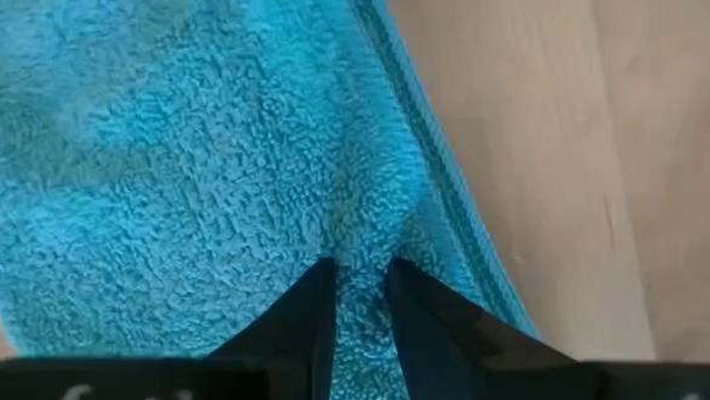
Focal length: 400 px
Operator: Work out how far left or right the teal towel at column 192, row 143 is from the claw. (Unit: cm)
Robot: left 4.8 centimeters
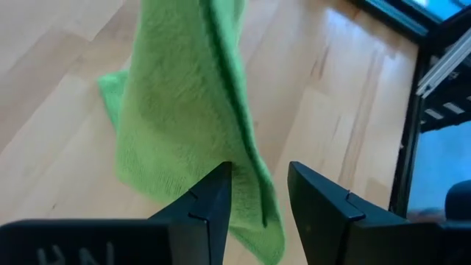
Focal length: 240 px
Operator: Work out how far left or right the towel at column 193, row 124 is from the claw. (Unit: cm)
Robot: left 3.4 centimeters
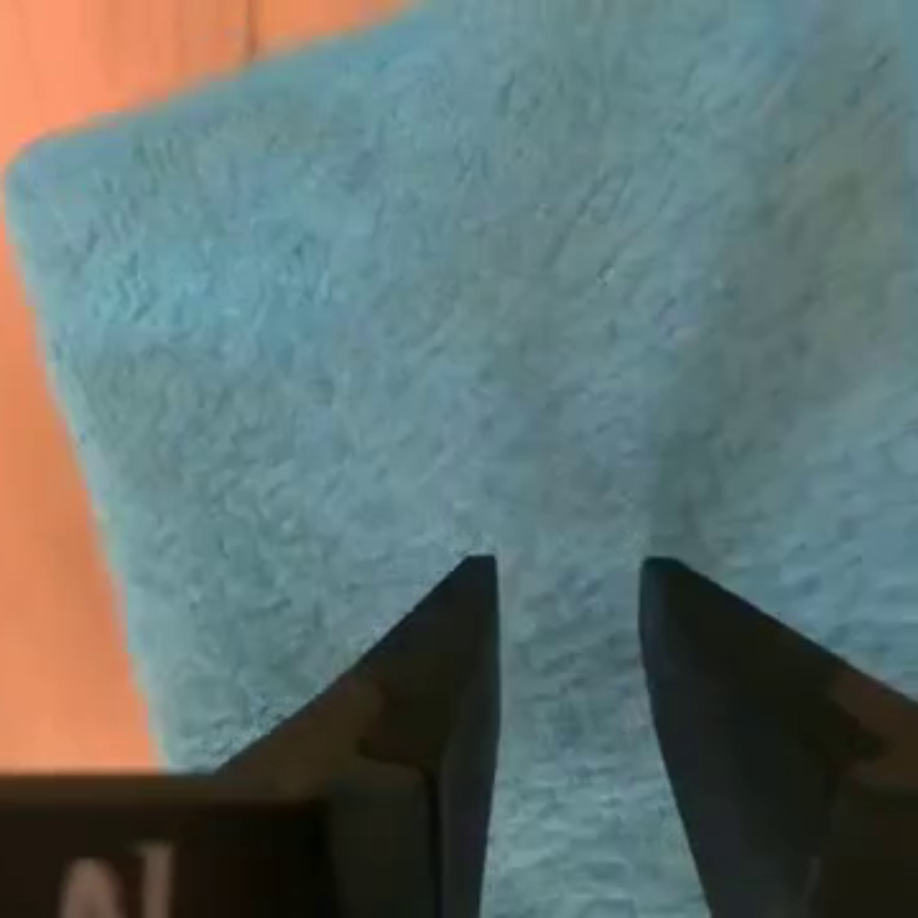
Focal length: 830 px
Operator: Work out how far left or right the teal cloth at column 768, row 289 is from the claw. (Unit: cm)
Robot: right 2.4 centimeters
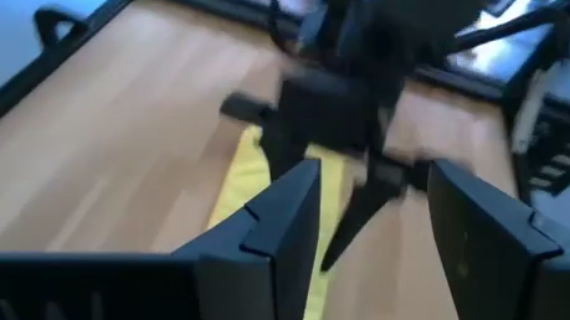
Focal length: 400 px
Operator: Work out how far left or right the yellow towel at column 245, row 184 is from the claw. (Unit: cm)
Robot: left 13.7 centimeters
